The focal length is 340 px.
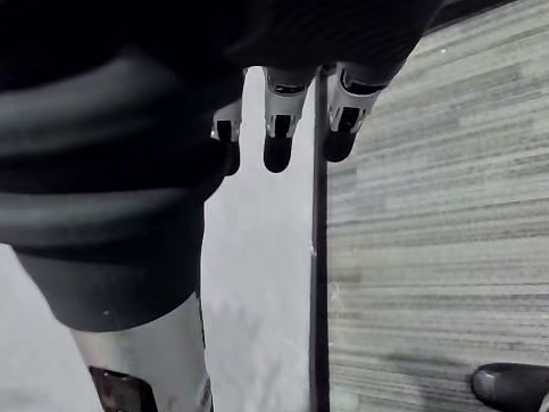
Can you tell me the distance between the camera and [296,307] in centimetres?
59.1

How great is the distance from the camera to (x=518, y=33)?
2.179 ft

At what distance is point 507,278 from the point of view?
1.758ft

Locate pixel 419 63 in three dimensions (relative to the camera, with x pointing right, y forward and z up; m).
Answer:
(0.286, 0.752, 0.282)

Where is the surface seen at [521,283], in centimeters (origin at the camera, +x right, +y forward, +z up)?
(35.5, 52.5, -11.5)

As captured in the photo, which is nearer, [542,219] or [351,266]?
[542,219]

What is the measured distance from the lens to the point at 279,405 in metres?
0.507

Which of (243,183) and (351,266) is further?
(351,266)

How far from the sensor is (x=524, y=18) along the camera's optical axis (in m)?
0.668

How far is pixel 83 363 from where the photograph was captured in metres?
0.272

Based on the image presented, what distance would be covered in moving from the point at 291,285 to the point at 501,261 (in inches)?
12.53

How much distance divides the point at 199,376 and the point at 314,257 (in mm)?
623

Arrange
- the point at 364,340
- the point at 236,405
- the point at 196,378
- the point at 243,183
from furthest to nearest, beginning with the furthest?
1. the point at 364,340
2. the point at 243,183
3. the point at 236,405
4. the point at 196,378

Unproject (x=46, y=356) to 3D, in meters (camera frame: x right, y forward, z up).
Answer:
(-0.184, 0.249, -0.121)

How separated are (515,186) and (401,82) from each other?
30.8 cm

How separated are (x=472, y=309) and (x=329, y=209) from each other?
1.025 ft

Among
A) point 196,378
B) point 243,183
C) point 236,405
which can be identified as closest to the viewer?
point 196,378

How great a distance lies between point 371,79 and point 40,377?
304 mm

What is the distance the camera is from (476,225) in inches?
23.04

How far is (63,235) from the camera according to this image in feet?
0.144

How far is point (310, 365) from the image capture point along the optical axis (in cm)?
60.4

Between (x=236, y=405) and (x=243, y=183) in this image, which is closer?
(x=236, y=405)

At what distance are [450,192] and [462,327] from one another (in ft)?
0.736
